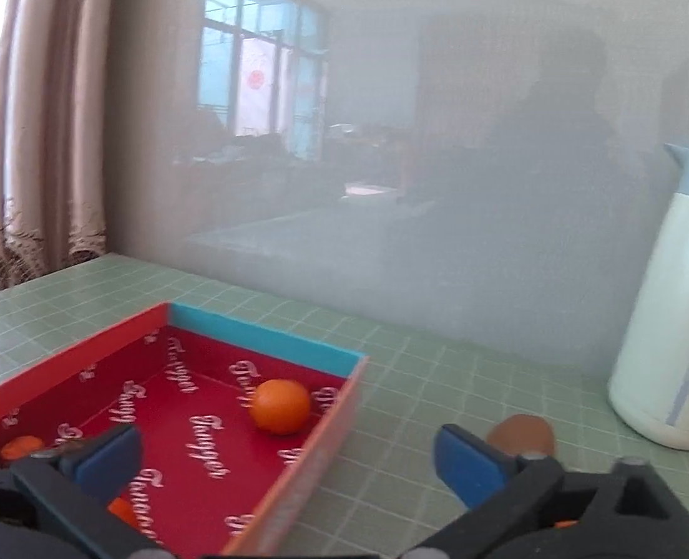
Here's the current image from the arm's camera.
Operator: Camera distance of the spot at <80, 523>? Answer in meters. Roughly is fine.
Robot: 0.06 meters
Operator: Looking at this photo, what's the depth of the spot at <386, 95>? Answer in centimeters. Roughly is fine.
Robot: 48 centimeters
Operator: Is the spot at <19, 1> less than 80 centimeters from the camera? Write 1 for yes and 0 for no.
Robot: 1
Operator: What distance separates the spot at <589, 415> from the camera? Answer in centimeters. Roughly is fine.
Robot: 36 centimeters
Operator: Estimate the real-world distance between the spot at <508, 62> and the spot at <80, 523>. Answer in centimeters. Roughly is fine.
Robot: 50 centimeters
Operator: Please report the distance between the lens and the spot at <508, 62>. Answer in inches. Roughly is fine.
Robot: 17 inches
